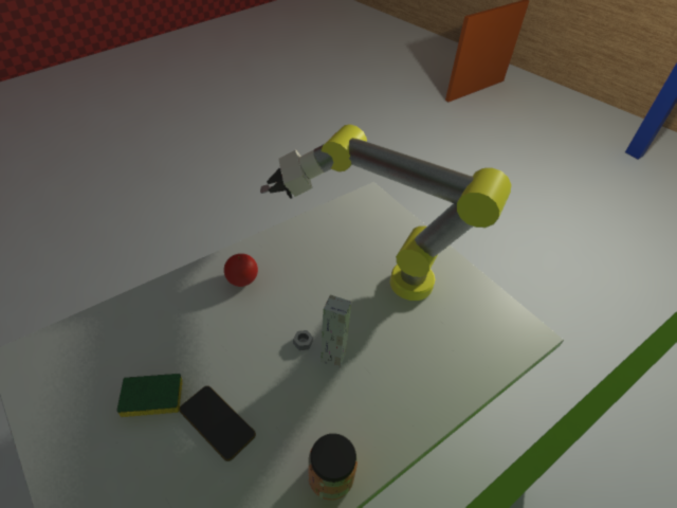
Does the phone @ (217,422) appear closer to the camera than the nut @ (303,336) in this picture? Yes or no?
Yes.
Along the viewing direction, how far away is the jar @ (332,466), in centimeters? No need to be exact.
81
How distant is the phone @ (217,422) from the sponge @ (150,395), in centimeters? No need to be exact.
14
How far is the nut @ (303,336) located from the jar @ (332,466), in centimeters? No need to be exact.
34
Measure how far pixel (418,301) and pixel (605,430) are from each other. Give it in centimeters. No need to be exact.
103
